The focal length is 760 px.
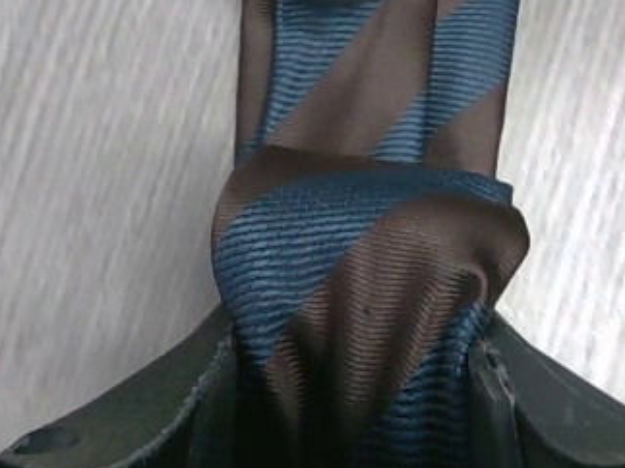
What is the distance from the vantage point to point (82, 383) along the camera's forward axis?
167 mm

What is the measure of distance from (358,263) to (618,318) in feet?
0.26

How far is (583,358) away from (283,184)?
0.275 feet

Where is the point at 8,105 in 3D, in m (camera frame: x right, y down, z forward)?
(-0.065, -0.028, 0.168)

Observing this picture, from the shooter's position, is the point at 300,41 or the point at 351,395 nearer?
the point at 351,395

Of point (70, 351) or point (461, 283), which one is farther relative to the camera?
point (70, 351)

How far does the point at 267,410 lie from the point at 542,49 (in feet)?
0.33

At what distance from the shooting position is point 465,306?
0.11 metres

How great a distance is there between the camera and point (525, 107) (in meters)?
0.16

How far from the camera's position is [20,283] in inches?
6.61

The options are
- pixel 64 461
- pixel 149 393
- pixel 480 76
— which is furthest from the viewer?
pixel 480 76

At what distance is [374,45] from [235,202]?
0.06 m

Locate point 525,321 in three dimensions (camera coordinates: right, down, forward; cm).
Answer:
(4.6, 1.9, 16.1)

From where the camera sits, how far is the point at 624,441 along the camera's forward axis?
0.233ft

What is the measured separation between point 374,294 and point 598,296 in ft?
0.24

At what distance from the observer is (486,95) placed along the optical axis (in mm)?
157

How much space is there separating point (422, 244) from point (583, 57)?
79mm

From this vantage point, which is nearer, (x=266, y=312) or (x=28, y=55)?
(x=266, y=312)

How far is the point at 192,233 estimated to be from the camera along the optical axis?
166mm

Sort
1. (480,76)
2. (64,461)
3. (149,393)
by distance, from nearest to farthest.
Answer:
(64,461) < (149,393) < (480,76)

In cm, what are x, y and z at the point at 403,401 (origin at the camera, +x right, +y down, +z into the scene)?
(1.3, 2.4, 10.8)

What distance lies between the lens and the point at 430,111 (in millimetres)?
155

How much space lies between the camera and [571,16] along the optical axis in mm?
161
